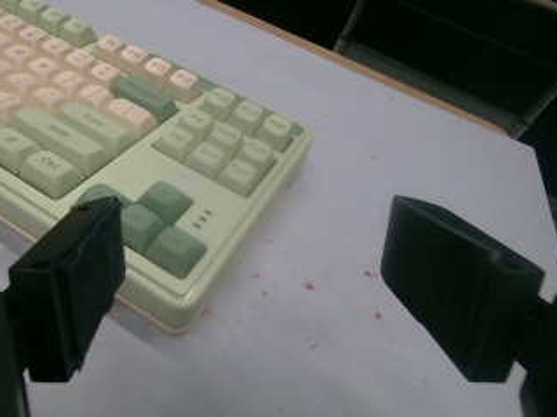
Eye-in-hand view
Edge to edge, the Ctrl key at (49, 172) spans 2.2 centimeters.
